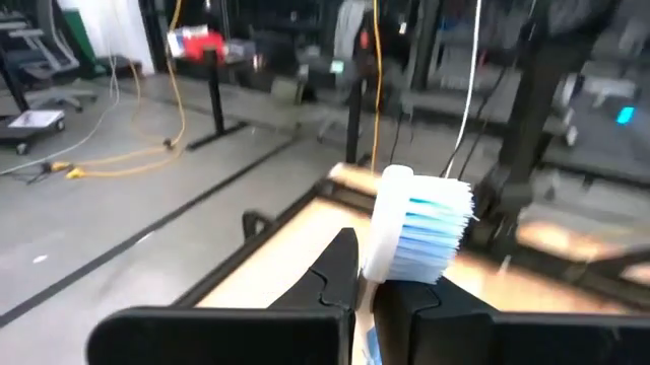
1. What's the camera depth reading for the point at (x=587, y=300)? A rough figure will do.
55 centimeters.
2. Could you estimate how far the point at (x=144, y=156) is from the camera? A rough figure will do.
That's 274 centimeters.
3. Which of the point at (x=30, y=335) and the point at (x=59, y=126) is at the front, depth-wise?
It looks like the point at (x=30, y=335) is nearer.
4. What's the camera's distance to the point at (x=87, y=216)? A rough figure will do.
205 centimeters from the camera.
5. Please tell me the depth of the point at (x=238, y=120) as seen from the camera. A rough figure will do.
Estimated at 349 centimeters.
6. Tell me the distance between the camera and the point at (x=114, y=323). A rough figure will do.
It's 4 centimeters away.
